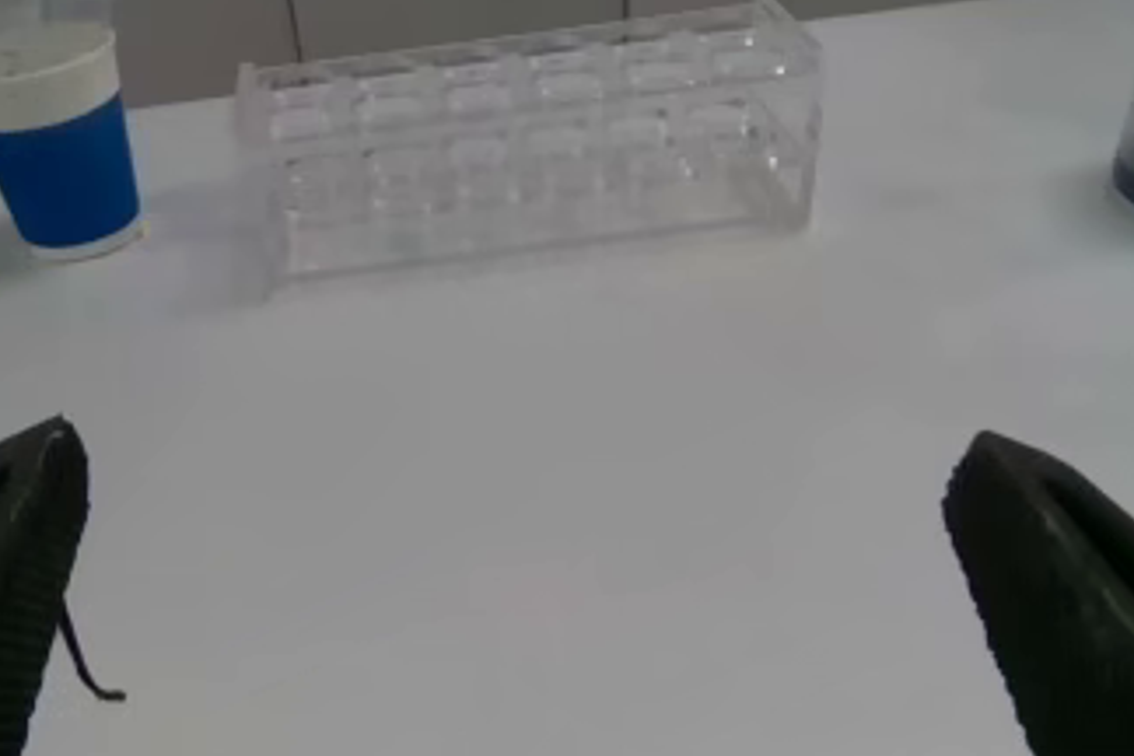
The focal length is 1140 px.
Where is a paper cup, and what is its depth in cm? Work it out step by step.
Position in the image: (47, 117)
Endpoints: (30, 75), (58, 258)
Apparent span = sqrt((58 - 30)^2 + (258 - 75)^2) = 185 px
Real span ≈ 8.6 cm
Depth = focal length * real span / apparent span = 1140 * 8.6 / 185 = 53.0 cm
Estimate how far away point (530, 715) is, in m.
0.31
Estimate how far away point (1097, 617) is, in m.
0.09
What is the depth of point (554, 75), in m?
0.48
